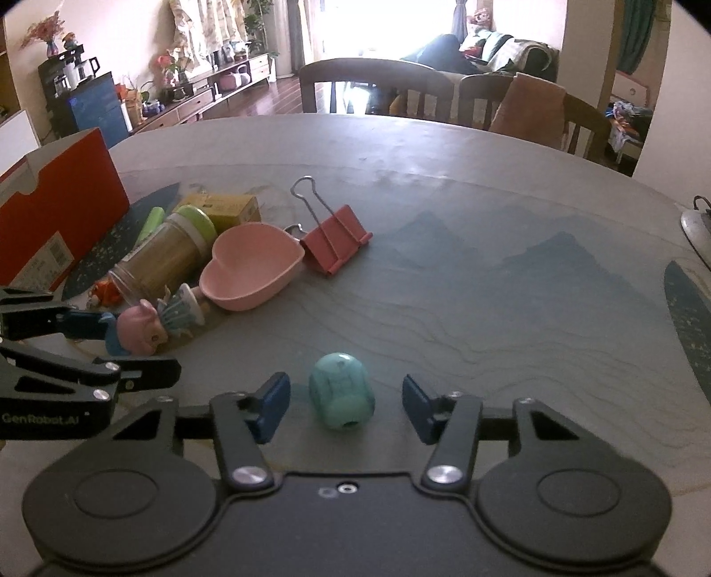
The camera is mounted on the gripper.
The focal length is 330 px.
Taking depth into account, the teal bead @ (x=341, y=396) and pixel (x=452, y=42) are 229.1 cm apart.
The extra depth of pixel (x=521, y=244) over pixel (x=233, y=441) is 17.2 cm.
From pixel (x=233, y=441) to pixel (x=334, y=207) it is 23.7 cm.
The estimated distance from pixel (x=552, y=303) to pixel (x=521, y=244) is 6.2 cm.
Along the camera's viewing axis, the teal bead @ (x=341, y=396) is 14.4 cm out.
